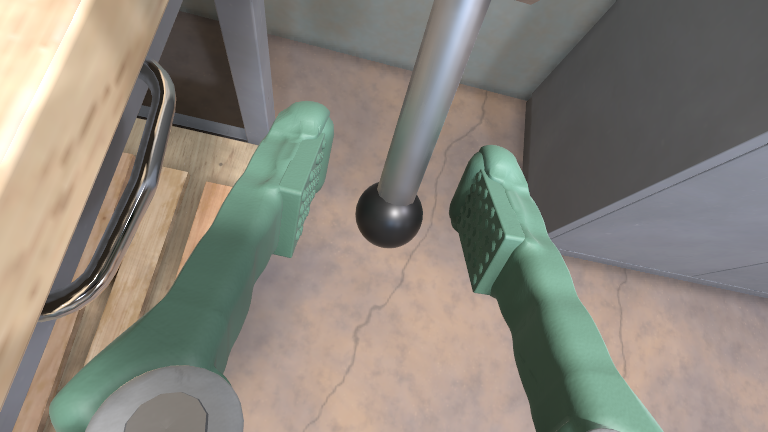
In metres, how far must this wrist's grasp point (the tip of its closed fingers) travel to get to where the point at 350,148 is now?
0.98

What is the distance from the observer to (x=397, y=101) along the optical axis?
1.17 metres

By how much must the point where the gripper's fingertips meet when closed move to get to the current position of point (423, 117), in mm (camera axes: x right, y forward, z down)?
(6, -28, -9)

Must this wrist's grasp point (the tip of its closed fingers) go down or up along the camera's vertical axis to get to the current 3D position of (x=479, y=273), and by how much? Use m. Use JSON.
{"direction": "down", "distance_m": 0.030}

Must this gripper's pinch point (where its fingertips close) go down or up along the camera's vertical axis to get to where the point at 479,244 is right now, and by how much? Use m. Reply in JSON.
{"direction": "down", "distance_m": 0.023}

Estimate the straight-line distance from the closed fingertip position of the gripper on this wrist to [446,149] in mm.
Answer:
1043

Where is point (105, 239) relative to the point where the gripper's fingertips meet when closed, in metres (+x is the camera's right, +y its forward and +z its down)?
(-0.120, 0.043, 0.025)

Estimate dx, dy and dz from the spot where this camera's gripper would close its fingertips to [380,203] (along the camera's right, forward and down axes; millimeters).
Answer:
(-5, -9, 11)

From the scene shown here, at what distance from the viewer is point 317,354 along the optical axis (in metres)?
0.94

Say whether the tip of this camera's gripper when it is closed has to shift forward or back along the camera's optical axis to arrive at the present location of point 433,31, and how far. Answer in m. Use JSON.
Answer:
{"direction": "back", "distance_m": 0.040}

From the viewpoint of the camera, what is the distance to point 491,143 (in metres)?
1.19

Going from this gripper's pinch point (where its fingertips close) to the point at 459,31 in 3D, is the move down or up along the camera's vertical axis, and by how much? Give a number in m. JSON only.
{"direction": "up", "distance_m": 0.025}

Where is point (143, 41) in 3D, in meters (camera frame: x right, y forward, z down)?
(-0.076, 0.136, -0.055)

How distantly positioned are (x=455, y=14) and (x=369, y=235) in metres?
0.07

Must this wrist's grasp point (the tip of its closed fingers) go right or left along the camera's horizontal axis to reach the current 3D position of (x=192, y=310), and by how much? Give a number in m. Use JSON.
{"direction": "left", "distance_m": 0.034}

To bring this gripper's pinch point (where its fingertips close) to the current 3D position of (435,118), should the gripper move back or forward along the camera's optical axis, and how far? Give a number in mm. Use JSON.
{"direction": "back", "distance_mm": 28}

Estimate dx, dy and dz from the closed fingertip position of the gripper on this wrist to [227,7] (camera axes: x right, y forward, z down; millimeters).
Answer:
(-178, 343, -218)

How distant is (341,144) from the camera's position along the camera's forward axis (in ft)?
3.60
